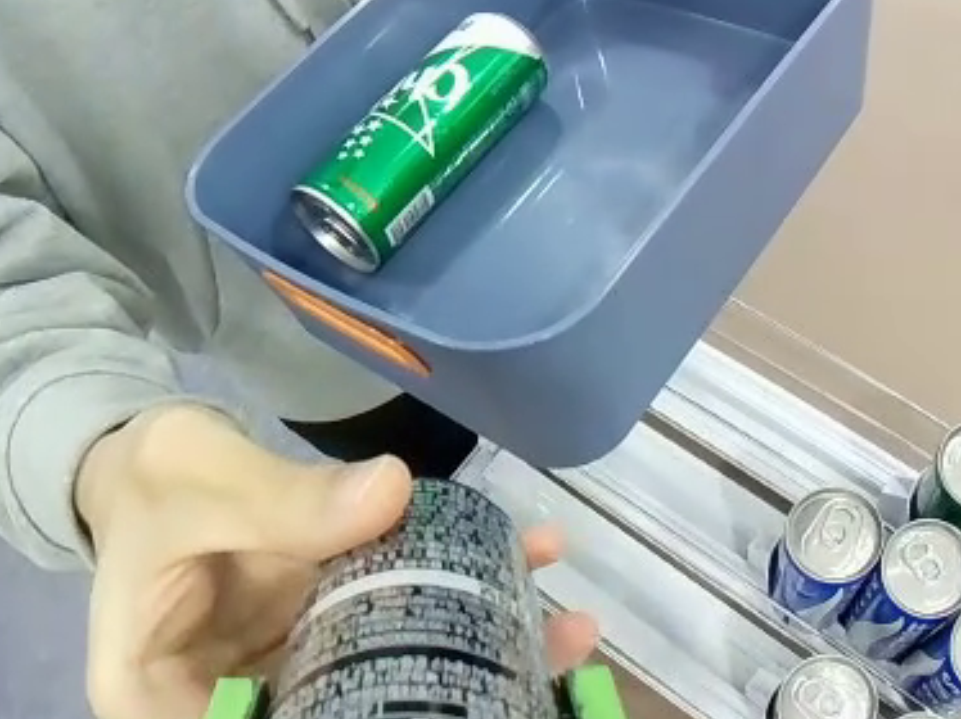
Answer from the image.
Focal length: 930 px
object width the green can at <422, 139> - 49 mm
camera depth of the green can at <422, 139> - 385 mm
